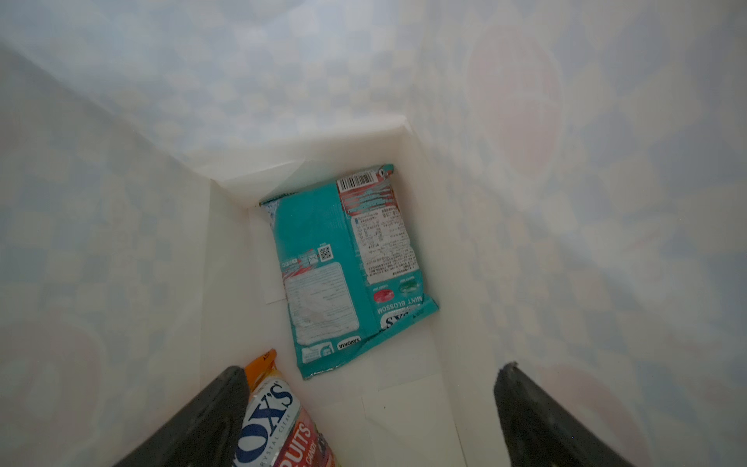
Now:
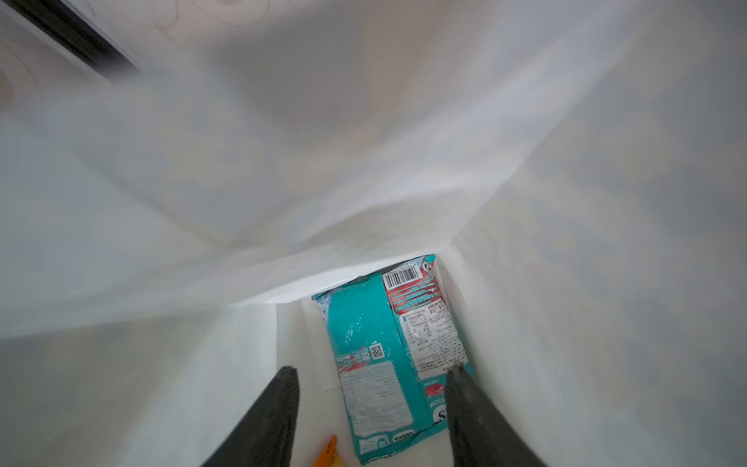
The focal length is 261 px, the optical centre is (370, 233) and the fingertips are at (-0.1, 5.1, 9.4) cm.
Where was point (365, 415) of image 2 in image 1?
[310, 321]
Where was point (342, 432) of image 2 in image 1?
[283, 346]
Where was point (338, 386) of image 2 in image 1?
[282, 296]
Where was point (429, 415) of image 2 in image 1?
[377, 321]
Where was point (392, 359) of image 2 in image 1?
[341, 261]
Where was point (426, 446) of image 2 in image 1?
[372, 358]
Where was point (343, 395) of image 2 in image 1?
[288, 303]
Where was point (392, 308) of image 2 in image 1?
[344, 210]
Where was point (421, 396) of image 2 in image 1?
[369, 300]
